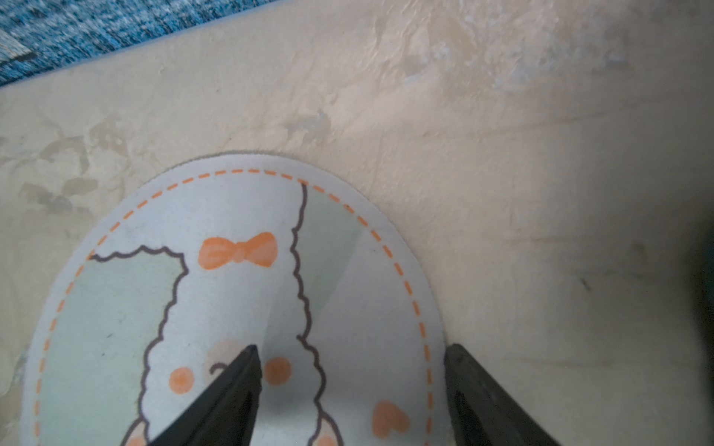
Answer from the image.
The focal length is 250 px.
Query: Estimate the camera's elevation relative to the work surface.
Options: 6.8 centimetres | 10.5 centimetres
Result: 10.5 centimetres
